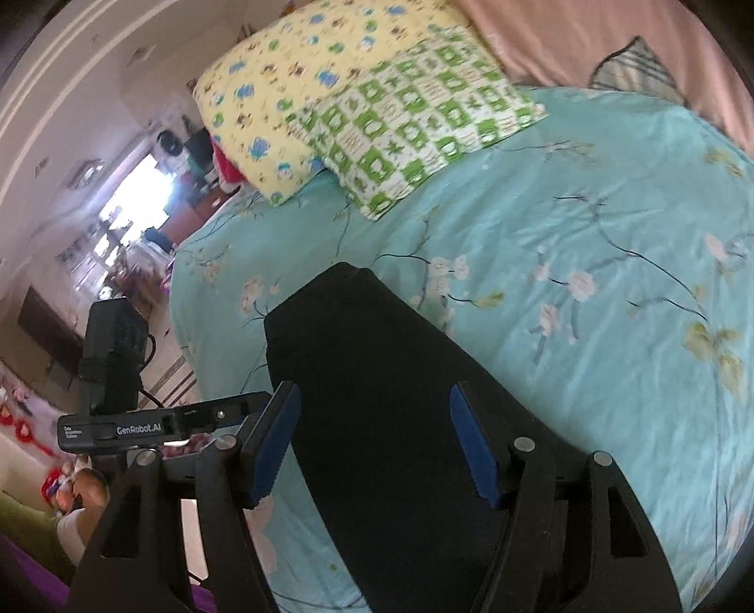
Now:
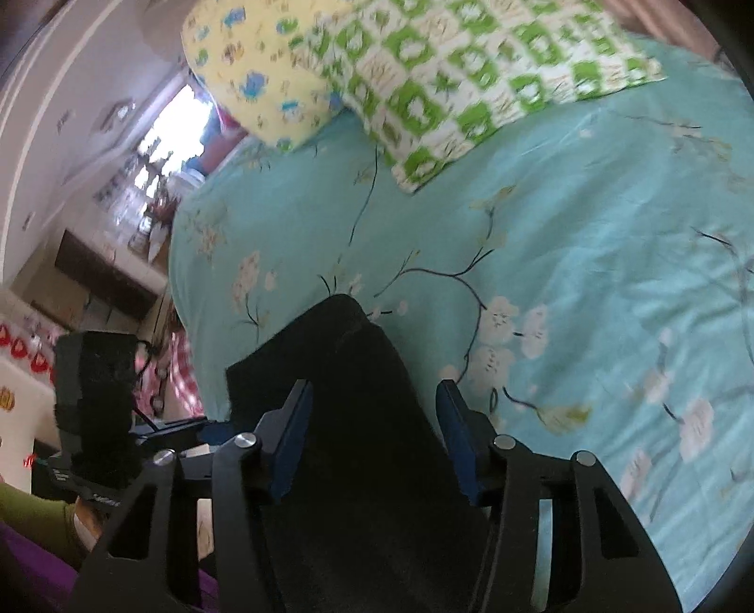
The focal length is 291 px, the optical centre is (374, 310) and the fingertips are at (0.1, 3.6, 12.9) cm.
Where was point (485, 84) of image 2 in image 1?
[419, 146]
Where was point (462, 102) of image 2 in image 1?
[405, 160]
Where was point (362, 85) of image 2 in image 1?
[340, 151]
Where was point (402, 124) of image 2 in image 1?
[367, 177]
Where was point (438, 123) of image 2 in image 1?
[390, 175]
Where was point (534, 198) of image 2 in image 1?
[453, 207]
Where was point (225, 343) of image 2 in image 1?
[234, 342]
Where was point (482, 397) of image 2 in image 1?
[436, 302]
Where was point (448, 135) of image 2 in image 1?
[397, 182]
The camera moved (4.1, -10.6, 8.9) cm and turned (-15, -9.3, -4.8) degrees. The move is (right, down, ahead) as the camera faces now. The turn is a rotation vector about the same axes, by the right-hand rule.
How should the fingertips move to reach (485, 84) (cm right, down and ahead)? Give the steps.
In image 1: (419, 146)
Lens distortion: too large to triangulate
Estimated depth ≈ 18.0 cm
Right of the camera ≈ 9.6 cm
Down from the camera ≈ -19.5 cm
From the fingertips = (right, down, depth) − fingertips = (9.6, -19.5, 18.0) − (0.1, 3.6, 12.9) = (9.5, -23.1, 5.1) cm
If I closed now, would that point be between the fingertips? no
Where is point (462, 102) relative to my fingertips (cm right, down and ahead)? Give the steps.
In image 1: (405, 160)
Lens distortion: too large to triangulate
Estimated depth ≈ 19.3 cm
Right of the camera ≈ 7.5 cm
Down from the camera ≈ -17.8 cm
From the fingertips = (right, down, depth) − fingertips = (7.5, -17.8, 19.3) − (0.1, 3.6, 12.9) = (7.4, -21.4, 6.4) cm
If I closed now, would that point be between the fingertips? no
